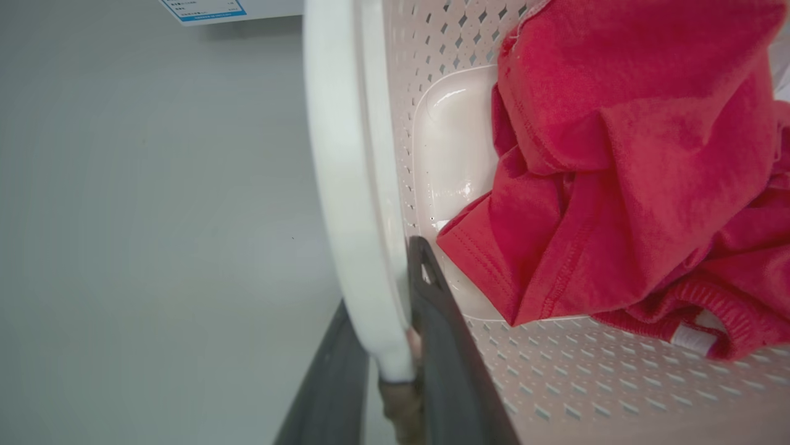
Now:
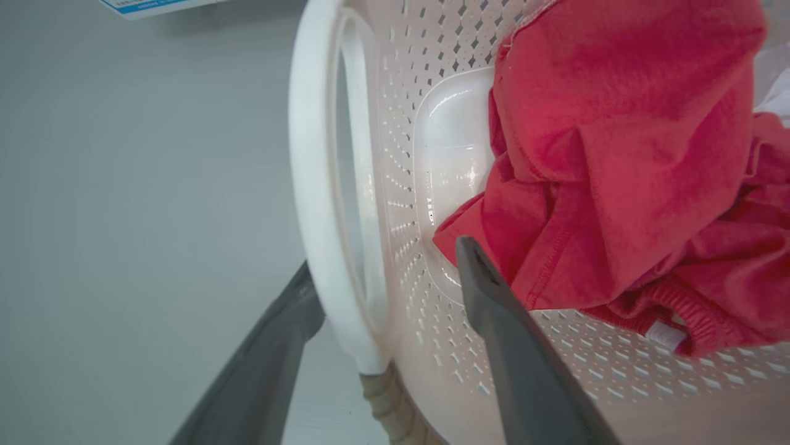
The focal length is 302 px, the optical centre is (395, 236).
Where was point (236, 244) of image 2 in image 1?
[173, 232]
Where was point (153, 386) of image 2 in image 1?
[67, 399]
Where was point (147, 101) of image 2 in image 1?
[81, 69]
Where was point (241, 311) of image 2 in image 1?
[175, 310]
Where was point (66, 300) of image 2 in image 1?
out of view
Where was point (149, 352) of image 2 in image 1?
[64, 358]
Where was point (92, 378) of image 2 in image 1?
out of view
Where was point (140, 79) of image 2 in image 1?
[75, 45]
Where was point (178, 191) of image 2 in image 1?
[107, 170]
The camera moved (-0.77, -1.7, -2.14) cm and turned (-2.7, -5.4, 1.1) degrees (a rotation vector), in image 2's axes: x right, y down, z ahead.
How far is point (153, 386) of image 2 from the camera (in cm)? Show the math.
Same point in image 1: (67, 399)
Lens distortion: too large to triangulate
Estimated depth ≈ 25.1 cm
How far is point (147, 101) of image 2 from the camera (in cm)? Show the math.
Same point in image 1: (81, 69)
Lens distortion: too large to triangulate
Estimated depth ≈ 24.6 cm
